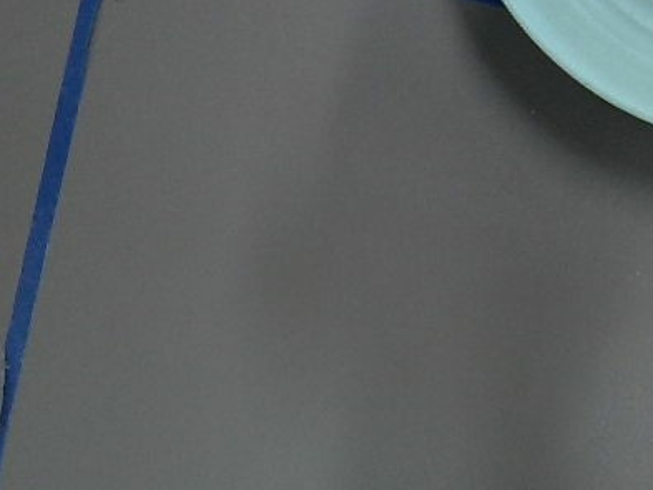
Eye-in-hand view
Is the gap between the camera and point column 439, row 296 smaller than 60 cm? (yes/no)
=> yes
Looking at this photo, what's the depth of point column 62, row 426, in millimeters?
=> around 348 mm
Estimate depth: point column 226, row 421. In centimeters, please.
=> around 32.7 cm
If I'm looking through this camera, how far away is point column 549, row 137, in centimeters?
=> around 28.0 cm
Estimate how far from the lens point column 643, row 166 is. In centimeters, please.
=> around 27.2 cm
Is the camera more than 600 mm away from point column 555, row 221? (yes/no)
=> no
